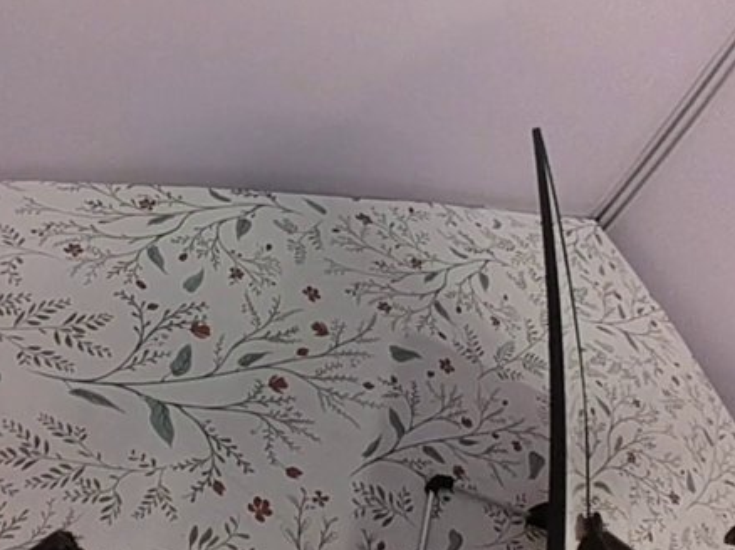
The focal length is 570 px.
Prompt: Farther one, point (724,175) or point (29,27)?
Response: point (724,175)

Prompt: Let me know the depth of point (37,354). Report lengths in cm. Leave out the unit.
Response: 35.3

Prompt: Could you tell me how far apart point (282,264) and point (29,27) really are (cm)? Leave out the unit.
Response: 30.5

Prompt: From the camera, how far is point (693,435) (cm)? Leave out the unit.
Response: 64.0

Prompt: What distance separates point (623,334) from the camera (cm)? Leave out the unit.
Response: 71.6

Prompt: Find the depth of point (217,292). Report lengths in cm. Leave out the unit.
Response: 46.8

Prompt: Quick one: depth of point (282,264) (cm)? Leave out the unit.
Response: 52.4

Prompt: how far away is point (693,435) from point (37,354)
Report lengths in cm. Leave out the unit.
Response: 73.1

